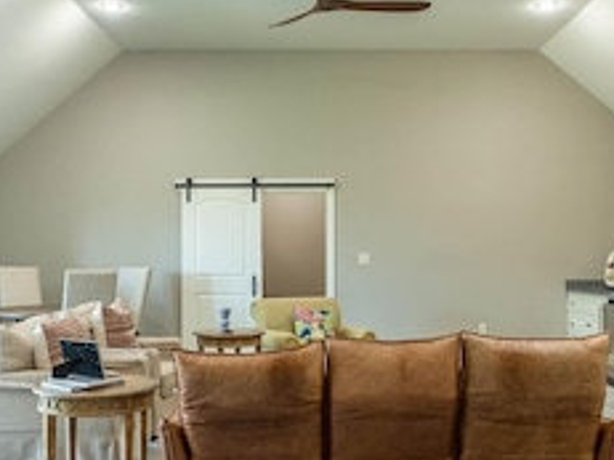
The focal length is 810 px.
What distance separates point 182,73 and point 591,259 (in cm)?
509

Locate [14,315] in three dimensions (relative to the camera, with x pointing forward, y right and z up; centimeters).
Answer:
(853, -308, -91)

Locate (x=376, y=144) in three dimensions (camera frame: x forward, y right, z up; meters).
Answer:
(9.24, 0.78, 0.95)

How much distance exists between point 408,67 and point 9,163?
4691 mm

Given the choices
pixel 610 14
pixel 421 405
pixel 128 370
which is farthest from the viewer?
pixel 610 14

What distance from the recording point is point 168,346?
23.3 feet

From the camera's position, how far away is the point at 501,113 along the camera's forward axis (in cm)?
925

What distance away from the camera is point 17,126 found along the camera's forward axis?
901cm

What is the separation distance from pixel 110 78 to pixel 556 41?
4934mm

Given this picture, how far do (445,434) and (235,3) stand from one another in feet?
16.8

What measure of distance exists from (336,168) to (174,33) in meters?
2.29

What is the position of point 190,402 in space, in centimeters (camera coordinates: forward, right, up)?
(334, -49, -72)

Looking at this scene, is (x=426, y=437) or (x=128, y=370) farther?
(x=128, y=370)

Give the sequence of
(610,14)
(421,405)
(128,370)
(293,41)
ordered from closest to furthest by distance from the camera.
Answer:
(421,405), (128,370), (610,14), (293,41)

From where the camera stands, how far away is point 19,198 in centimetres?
938

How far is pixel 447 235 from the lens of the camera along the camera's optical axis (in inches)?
362

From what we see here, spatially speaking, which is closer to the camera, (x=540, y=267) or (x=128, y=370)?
(x=128, y=370)

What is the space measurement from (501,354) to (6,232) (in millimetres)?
7395

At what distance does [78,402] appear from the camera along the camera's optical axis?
3.77 metres

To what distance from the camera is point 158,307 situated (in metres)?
9.27

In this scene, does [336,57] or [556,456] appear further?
[336,57]

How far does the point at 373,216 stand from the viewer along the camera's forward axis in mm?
9203

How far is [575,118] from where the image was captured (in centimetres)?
924
